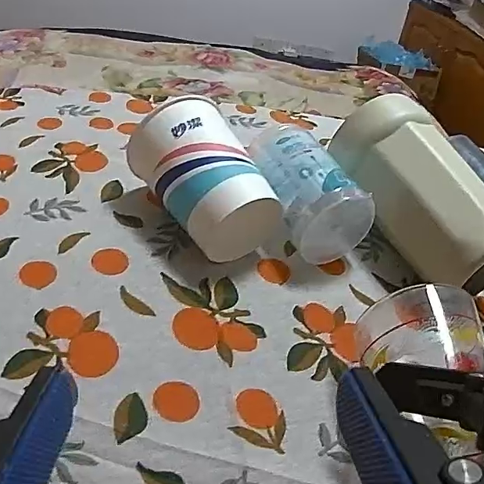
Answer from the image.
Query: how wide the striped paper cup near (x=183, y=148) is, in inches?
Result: approximately 2.2 in
